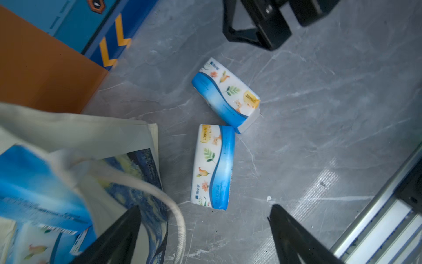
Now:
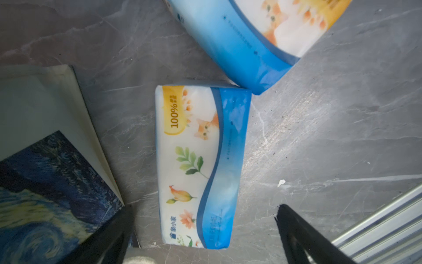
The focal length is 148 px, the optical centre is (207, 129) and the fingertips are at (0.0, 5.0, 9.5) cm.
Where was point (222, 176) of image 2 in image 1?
[223, 162]
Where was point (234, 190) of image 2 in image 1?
[228, 170]
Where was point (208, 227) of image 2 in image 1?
[215, 192]
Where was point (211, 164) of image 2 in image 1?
[218, 156]
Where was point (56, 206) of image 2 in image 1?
[143, 178]
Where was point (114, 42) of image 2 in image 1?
[180, 115]
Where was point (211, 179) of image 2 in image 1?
[217, 163]
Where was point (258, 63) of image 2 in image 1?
[235, 118]
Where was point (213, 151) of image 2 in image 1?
[219, 150]
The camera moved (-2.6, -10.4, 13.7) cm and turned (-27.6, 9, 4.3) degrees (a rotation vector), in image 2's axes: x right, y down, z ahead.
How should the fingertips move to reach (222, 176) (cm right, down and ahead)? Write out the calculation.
Same point in image 1: (223, 162)
Lens distortion: small
Corrected for the turn = (223, 162) rotated by (27.6, -9, -4.3) degrees = (199, 89)
Disparity in y = 89 - 176 = -87 px
Pixels from centre = 89 - 129 = -40 px
Depth = (focal length * move down - pixels from centre * move ahead) / disparity = (148 * (-10.4) - (-40) * 13.7) / (-87) = (-1539.2 - (-548)) / (-87) = -991.2 / (-87) = 11.4 cm
Right of the camera ≈ 1.2 cm
Down from the camera ≈ 3.4 cm
Offset = (right, down, depth) - fingertips = (1.2, 3.4, 11.4) - (0.0, 5.0, 9.5) = (1.2, -1.6, 1.9) cm
Would closing now pinch that exact spot? no
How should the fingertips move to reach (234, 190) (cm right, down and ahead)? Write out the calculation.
Same point in image 1: (228, 170)
Lens distortion: small
Corrected for the turn = (228, 170) rotated by (27.6, -9, -4.3) degrees = (204, 96)
Disparity in y = 96 - 190 = -94 px
Pixels from centre = 96 - 129 = -33 px
Depth = (focal length * move down - pixels from centre * move ahead) / disparity = (148 * (-10.4) - (-33) * 13.7) / (-94) = (-1539.2 - (-452.1)) / (-94) = -1087.1 / (-94) = 11.6 cm
Right of the camera ≈ 2.1 cm
Down from the camera ≈ 4.5 cm
Offset = (right, down, depth) - fingertips = (2.1, 4.5, 11.6) - (0.0, 5.0, 9.5) = (2.1, -0.5, 2.1) cm
Would closing now pinch that exact spot? no
